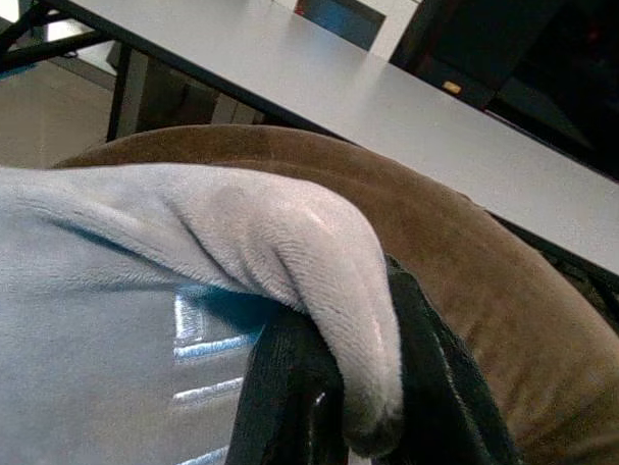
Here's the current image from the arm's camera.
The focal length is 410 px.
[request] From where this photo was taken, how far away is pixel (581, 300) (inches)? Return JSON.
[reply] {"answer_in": 20.8}
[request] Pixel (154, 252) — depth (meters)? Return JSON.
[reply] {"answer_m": 0.081}
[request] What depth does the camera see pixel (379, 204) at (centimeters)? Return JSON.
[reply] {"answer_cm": 50.3}
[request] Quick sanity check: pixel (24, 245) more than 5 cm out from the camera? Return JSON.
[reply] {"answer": true}
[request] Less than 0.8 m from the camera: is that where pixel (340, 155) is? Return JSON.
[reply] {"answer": true}
